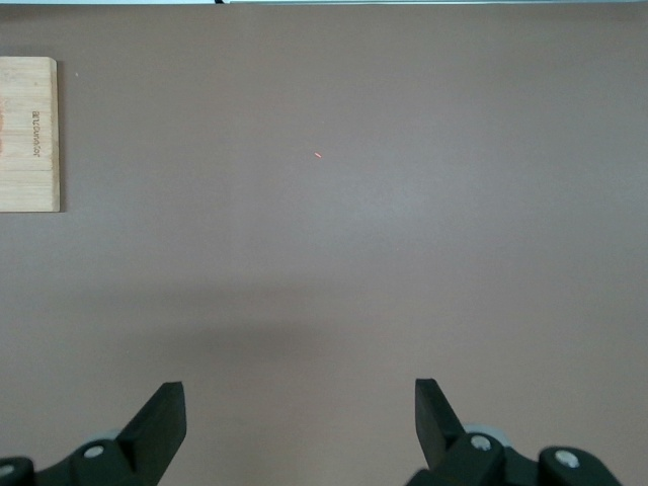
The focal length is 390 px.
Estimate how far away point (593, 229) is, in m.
0.629
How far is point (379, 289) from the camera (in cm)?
63.1
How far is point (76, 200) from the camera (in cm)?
62.4
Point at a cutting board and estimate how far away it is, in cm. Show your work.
Location: (27, 78)
Edges: (29, 57), (29, 211)
Size in pixels = 211 - 57 = 154 px
True size ≈ 23.8 cm
Depth = focal length * true size / size in pixels = 390 * 23.8 / 154 = 60.3 cm
